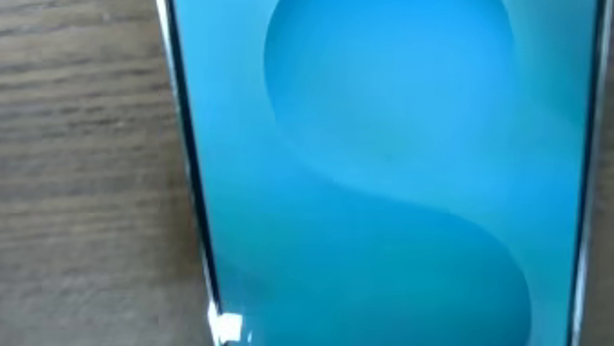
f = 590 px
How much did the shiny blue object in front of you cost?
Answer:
I can't tell its price from the photo.
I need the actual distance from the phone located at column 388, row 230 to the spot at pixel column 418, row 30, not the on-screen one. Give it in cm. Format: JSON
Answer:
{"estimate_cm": 3.5}
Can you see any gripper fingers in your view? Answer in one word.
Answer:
No
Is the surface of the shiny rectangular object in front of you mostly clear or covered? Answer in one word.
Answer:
Clear
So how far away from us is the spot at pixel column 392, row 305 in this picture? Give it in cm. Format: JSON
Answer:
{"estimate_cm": 11.0}
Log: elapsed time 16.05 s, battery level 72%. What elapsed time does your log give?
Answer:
16.05 s
